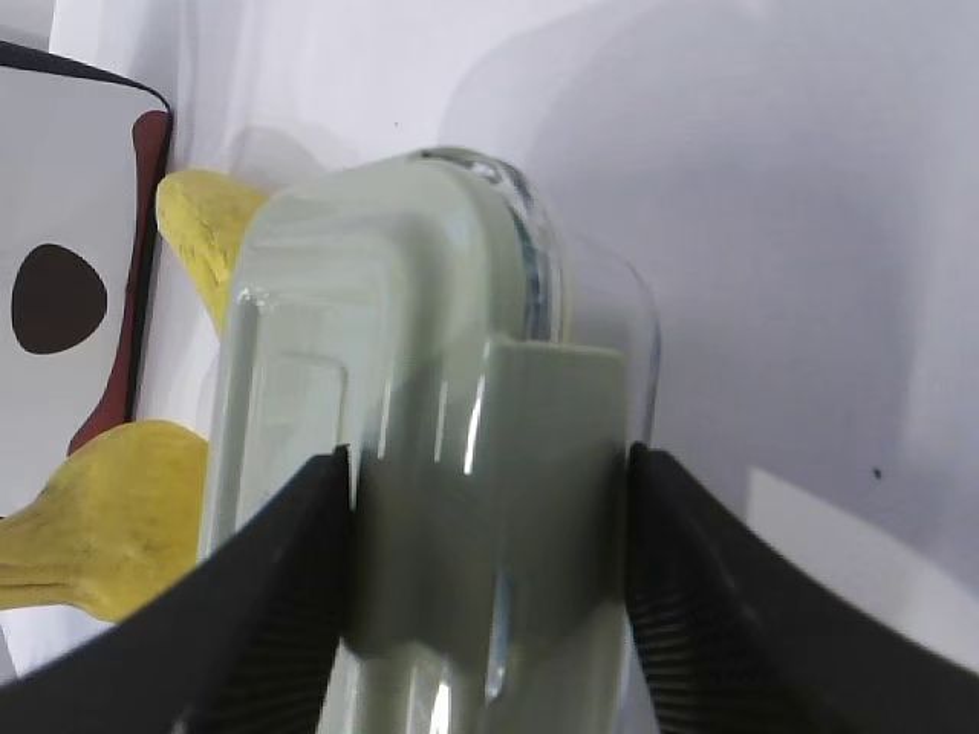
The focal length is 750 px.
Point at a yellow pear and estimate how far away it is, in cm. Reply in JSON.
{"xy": [107, 535], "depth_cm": 27.4}
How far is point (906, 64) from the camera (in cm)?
13.1
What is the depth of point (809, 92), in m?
0.144
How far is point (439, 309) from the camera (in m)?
0.119
